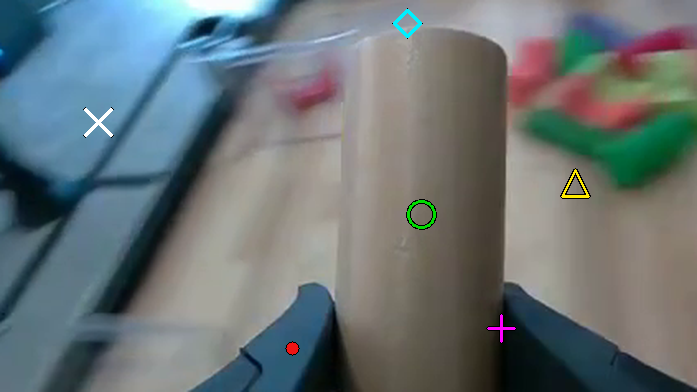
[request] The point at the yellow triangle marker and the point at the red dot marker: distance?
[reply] 0.349 m or so.
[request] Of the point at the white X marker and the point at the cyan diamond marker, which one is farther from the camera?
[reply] It's the point at the white X marker.
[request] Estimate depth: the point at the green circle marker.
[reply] Roughly 0.081 m from the viewpoint.
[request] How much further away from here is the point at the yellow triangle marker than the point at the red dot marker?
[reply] Around 0.303 m deeper.
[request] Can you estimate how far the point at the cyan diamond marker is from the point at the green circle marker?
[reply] Just about 0.548 m.
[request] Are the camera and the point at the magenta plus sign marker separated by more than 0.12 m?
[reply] no
